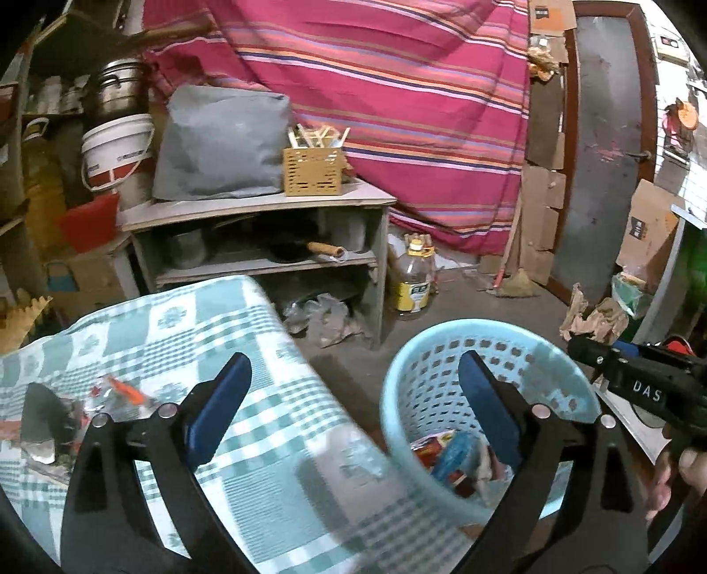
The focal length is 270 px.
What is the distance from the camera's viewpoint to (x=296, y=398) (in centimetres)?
23.8

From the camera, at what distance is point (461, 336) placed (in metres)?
0.321

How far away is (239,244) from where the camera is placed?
2.914ft

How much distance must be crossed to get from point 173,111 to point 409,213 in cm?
103.8

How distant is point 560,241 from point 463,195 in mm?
703

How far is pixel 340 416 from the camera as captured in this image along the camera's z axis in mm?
226

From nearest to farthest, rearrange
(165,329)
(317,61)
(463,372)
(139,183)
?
(463,372) < (165,329) < (139,183) < (317,61)

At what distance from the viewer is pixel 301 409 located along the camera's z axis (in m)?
0.227

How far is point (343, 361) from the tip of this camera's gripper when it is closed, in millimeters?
848

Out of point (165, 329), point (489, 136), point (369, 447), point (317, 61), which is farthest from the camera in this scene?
point (489, 136)

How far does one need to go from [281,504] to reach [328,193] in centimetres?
68.3

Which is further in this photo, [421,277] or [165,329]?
[421,277]

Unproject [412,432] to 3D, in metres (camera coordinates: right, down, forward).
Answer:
(0.091, 0.232, 0.369)

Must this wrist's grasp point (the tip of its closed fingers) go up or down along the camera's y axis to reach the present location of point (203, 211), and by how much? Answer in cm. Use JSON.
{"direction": "up", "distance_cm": 21.3}

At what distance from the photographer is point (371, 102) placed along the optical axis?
881 mm

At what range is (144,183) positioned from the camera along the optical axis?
703 mm

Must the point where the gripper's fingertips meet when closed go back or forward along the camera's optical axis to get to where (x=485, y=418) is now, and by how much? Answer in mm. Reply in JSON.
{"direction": "back", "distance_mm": 51}

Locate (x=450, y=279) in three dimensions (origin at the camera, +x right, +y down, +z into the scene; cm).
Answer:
(55.1, -1.2, 147.6)

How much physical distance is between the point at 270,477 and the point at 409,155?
1129 mm

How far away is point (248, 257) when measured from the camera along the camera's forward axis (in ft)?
2.677

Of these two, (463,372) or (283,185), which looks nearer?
(463,372)

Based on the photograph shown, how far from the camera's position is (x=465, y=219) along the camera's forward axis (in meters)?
1.272

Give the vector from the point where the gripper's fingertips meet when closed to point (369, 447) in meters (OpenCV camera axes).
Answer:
(0.014, 0.102, 0.065)

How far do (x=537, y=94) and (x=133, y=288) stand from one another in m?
2.110

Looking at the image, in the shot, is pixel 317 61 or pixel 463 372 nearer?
pixel 463 372

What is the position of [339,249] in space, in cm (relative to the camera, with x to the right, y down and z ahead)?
(-3.3, -7.7, 64.1)

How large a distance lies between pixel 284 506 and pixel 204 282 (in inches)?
14.19
